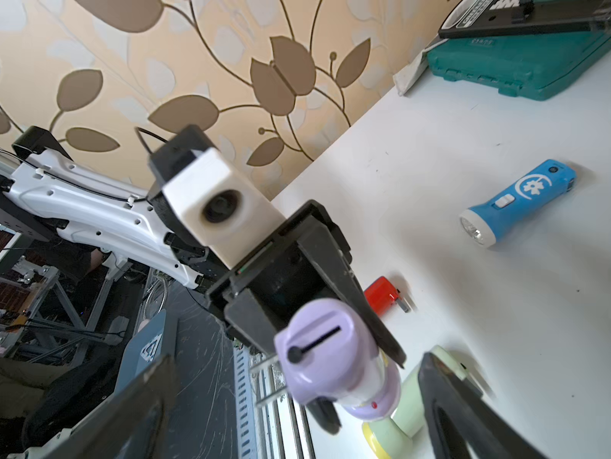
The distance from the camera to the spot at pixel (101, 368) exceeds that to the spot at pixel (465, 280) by 54 centimeters.
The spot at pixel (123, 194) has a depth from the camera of 29 centimeters.
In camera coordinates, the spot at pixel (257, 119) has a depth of 61 centimeters.
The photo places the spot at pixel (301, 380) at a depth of 10 centimeters.
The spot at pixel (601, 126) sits 31 centimeters from the camera.
